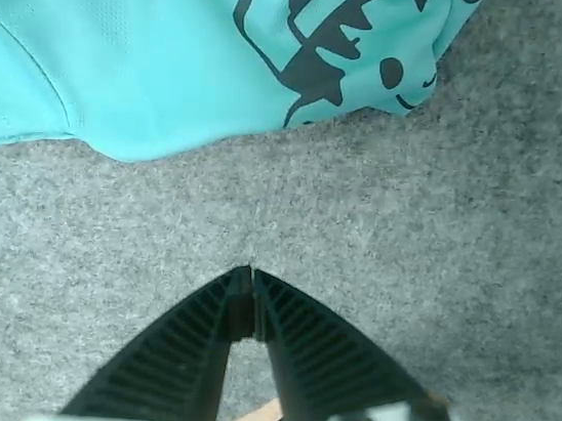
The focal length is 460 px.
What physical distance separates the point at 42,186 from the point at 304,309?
5.94 inches

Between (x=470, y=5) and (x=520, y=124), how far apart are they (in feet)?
0.187

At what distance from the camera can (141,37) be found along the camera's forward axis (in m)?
0.154

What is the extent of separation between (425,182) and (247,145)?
80 millimetres

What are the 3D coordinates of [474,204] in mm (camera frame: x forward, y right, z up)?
(207, 86, 3)

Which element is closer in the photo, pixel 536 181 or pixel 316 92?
pixel 316 92

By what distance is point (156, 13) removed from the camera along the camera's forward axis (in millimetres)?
151

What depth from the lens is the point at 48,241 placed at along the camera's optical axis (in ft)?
0.706

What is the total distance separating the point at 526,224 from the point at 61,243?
213 mm

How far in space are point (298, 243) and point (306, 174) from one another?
0.107 feet

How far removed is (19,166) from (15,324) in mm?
81

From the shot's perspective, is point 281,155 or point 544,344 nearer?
point 281,155

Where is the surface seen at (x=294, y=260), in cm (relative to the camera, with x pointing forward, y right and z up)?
(21.6, 0.6, -2.3)

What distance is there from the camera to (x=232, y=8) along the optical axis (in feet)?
0.500

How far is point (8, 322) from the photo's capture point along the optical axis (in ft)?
0.751

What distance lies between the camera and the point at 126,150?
18.1 centimetres

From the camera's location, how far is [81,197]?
208mm

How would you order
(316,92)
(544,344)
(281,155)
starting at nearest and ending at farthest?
(316,92) → (281,155) → (544,344)

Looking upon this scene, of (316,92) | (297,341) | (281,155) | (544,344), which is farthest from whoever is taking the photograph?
(544,344)

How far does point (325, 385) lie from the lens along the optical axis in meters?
0.087

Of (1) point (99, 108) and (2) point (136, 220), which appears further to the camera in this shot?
(2) point (136, 220)

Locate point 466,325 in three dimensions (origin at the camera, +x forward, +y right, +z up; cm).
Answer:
(22.8, 9.0, -5.6)

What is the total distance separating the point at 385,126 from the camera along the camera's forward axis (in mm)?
196
